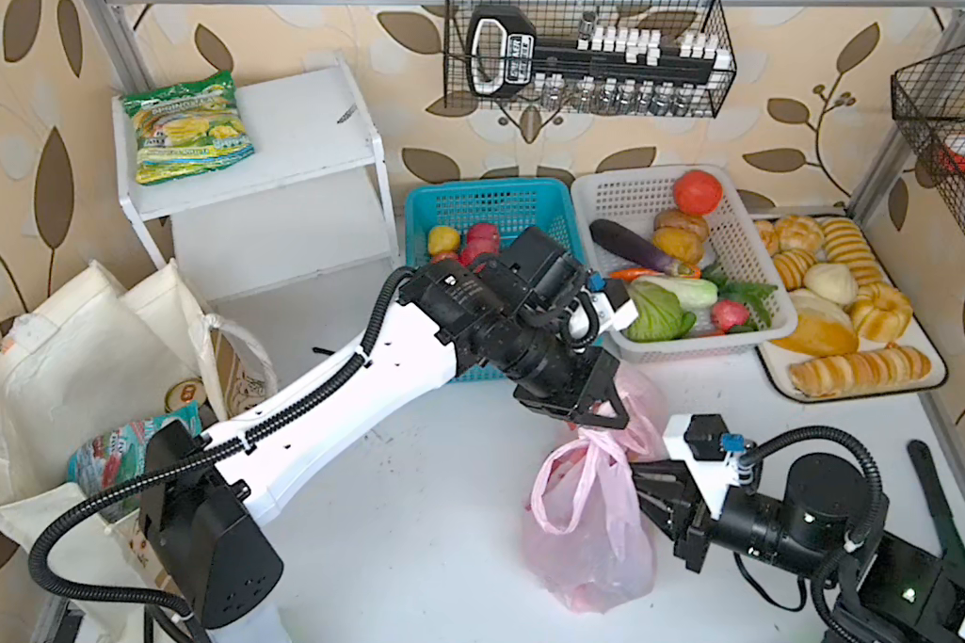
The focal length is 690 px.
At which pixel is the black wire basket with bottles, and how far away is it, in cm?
(526, 35), 83.0 cm
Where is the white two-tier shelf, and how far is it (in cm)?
(239, 184), 80.4 cm
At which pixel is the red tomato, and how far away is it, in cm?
(697, 192), 111.2 cm
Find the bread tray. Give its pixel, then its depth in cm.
(857, 333), 103.3 cm
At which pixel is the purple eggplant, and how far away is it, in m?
(647, 254), 1.109 m
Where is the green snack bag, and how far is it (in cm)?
(187, 129), 80.4 cm
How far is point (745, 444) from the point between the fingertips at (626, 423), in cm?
14.4
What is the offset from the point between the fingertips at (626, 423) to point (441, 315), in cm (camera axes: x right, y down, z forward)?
-17.5, -11.6, -17.2
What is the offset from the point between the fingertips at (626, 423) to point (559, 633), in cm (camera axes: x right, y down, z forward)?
-5.4, 27.1, 11.9
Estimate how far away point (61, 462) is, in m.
0.787
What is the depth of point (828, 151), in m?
1.162
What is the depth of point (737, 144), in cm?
114.4
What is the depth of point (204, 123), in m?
0.815
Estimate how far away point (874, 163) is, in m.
1.166
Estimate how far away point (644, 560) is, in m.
0.686
